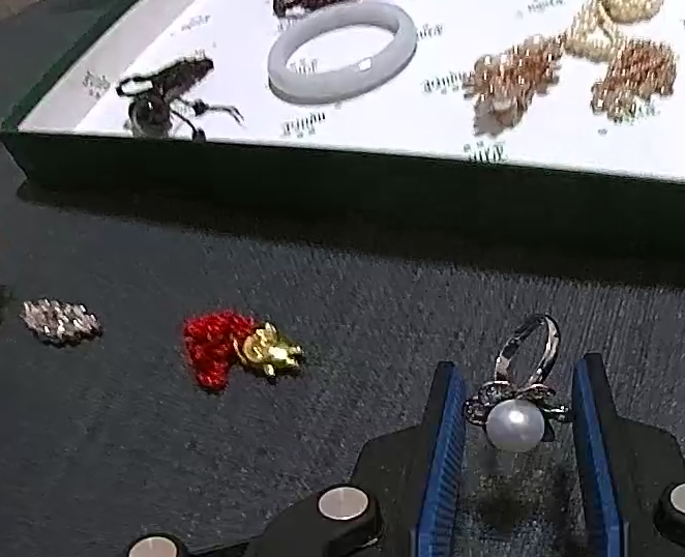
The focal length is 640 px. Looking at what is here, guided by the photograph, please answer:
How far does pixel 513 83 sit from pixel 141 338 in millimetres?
160

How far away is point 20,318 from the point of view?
234 millimetres

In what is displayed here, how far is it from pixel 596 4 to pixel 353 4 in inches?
4.59

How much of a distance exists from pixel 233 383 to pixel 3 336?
0.12 metres

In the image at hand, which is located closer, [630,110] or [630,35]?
[630,110]

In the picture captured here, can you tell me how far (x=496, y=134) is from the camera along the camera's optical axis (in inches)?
8.55

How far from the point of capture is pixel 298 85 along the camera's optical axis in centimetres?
25.6

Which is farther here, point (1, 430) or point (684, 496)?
point (1, 430)

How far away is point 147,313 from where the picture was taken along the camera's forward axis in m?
0.21

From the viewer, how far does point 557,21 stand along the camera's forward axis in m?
0.25

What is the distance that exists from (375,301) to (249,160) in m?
0.06

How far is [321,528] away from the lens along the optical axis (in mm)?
77

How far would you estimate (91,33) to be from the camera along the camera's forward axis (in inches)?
12.06

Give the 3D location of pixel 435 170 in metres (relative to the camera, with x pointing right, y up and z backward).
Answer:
(0.025, 0.029, -0.169)

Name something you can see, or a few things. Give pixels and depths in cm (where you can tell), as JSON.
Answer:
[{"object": "white pearl", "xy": [516, 419], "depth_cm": 10.9}, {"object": "silver brooch", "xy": [62, 322], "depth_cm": 21.7}, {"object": "green tray", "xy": [407, 193], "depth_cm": 18.2}, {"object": "pale bangle", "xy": [343, 63]}, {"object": "gold charm", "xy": [242, 347], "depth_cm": 18.5}]

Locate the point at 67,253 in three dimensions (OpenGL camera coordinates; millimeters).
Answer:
(-117, 8, -248)

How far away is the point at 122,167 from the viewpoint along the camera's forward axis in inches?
9.30
